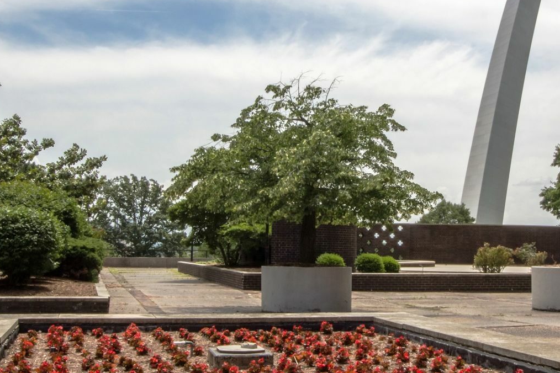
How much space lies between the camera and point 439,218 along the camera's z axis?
57.1 m

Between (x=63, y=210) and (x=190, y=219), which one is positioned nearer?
(x=63, y=210)

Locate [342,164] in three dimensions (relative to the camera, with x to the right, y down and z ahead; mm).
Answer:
(1025, -367, 14925)

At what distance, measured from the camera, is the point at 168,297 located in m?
20.2

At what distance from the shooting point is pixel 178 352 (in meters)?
7.57

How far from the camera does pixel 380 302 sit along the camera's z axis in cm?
1927

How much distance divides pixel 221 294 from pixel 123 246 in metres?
57.0

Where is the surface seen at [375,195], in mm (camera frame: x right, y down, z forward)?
(1578, 144, 14964)

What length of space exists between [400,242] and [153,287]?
44.6 ft

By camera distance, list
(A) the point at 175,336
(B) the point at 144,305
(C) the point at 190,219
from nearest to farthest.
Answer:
1. (A) the point at 175,336
2. (B) the point at 144,305
3. (C) the point at 190,219

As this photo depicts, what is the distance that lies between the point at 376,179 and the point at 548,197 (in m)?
28.2

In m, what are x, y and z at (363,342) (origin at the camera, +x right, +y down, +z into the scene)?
(0.76, 1.42, 8.26)

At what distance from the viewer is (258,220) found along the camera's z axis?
16.2 metres

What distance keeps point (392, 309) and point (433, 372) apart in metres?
10.4

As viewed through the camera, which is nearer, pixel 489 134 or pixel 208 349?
pixel 208 349

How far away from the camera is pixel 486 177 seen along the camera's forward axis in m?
35.8

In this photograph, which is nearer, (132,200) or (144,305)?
(144,305)

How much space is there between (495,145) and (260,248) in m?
11.5

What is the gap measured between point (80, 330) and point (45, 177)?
83.3ft

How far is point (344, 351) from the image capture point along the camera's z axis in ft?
25.7

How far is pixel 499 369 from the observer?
6.97 metres

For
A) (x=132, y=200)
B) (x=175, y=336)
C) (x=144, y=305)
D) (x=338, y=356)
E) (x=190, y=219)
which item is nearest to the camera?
(x=338, y=356)

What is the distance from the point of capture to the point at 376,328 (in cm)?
983
